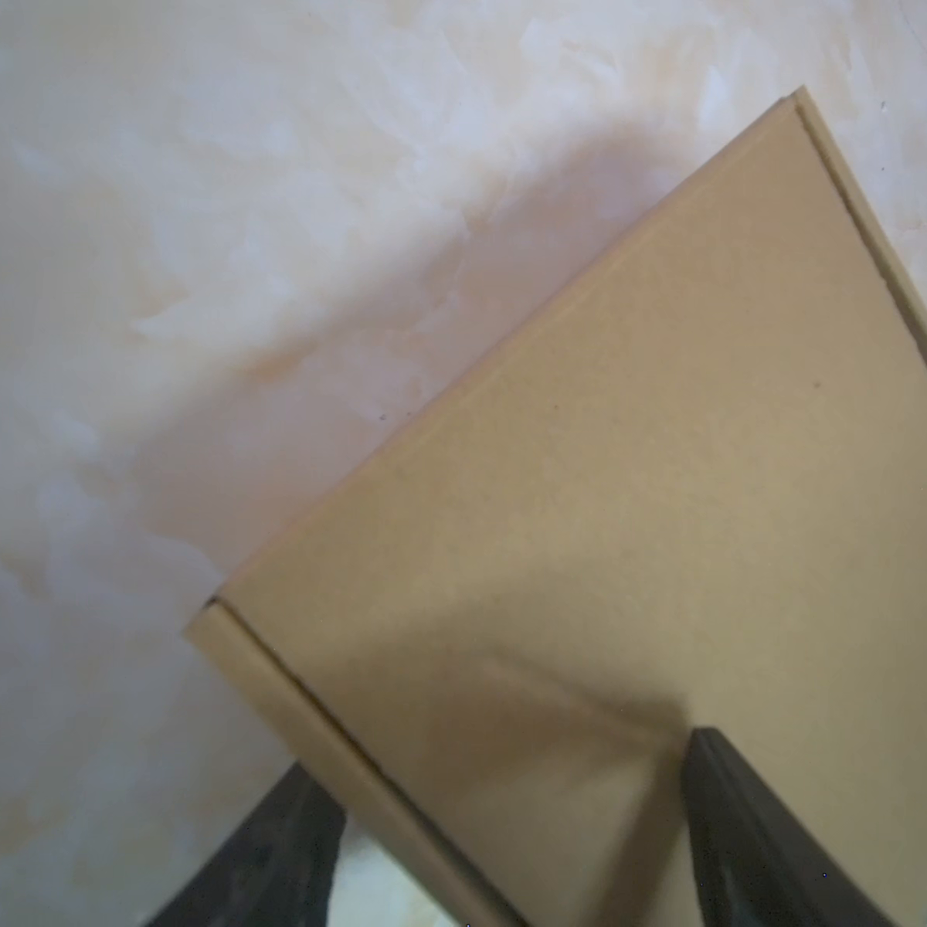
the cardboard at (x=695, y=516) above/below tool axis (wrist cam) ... Up by 4 cm
